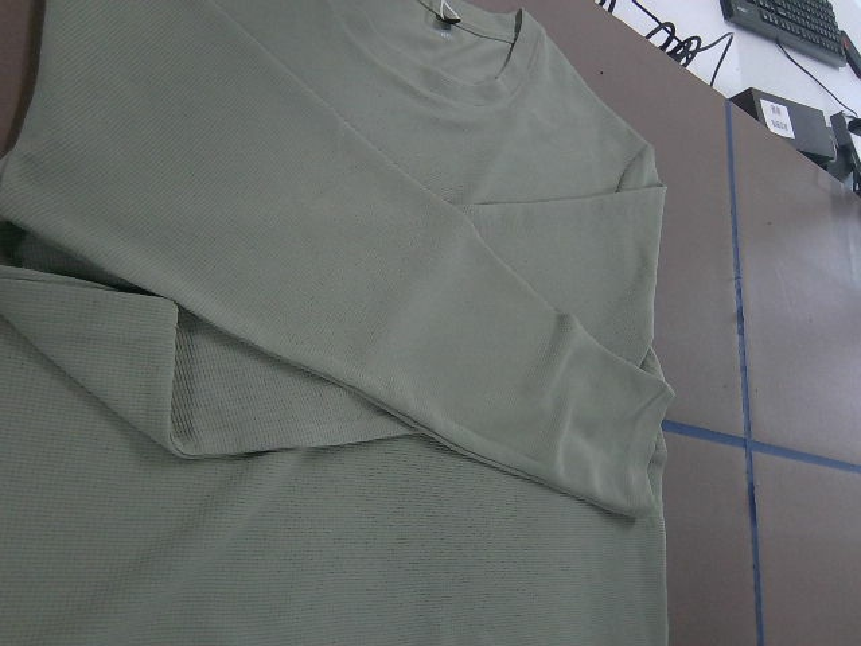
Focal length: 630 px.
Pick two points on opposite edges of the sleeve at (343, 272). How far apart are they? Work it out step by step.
Physical span ≈ 47.9 cm
Edge pixels: (40, 70), (646, 474)
Apparent span = sqrt((646 - 40)^2 + (474 - 70)^2) = 728 px
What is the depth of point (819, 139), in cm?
95.3
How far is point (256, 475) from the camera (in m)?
0.328
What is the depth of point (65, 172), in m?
0.306
